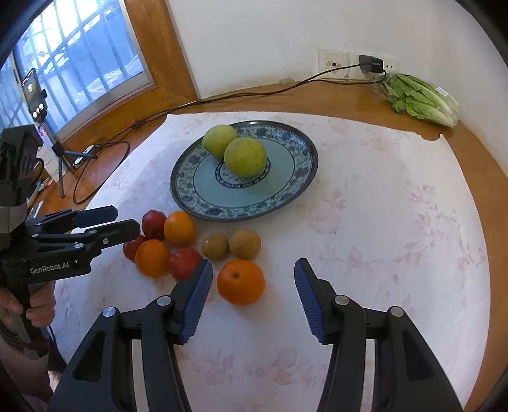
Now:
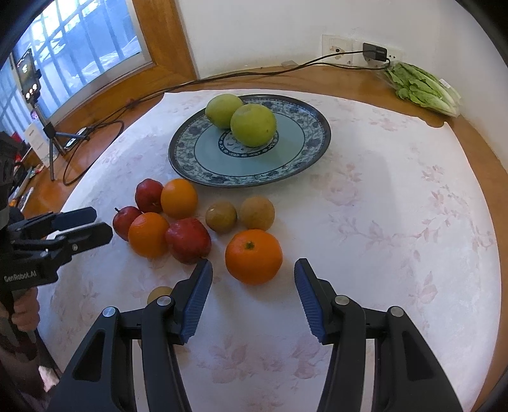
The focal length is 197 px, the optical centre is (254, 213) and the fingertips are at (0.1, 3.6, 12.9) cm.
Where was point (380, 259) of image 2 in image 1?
[357, 284]
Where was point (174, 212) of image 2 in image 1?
[175, 242]
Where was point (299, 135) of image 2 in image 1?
[290, 164]
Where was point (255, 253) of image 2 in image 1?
[241, 281]
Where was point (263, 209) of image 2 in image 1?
[249, 242]
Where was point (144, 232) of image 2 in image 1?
[150, 255]
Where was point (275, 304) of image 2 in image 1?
[259, 322]
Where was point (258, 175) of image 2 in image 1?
[249, 207]
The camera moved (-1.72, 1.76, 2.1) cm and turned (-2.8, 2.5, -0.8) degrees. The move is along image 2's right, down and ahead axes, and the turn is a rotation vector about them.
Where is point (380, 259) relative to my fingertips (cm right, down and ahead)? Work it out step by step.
Same point in image 1: (357, 284)
Lens distortion: too large to triangulate
Depth by eye ~ 12.3 cm
Right of the camera ~ 9.5 cm
Down from the camera ~ 3.5 cm
From the fingertips = (right, down, depth) - fingertips = (9.5, 3.5, 12.3) - (0.1, 3.6, 12.9) = (9.4, -0.1, -0.6) cm
Between the fingers? no
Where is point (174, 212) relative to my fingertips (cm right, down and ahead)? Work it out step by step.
Same point in image 1: (175, 242)
Lens distortion: too large to triangulate
Depth by eye ~ 14.6 cm
Right of the camera ~ -6.3 cm
Down from the camera ~ 0.0 cm
From the fingertips = (right, down, depth) - fingertips = (-6.3, 0.0, 14.6) - (0.1, 3.6, 12.9) = (-6.4, -3.6, 1.7) cm
Between the fingers? no
